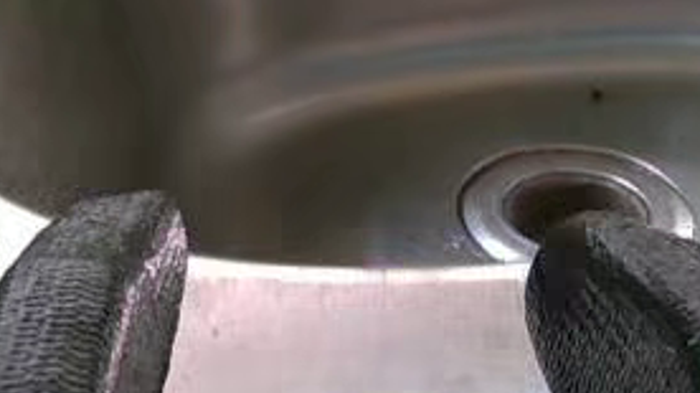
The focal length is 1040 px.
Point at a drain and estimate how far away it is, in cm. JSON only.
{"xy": [521, 196], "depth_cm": 49.7}
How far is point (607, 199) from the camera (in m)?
0.491
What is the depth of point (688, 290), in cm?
7.9
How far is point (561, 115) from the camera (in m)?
0.546
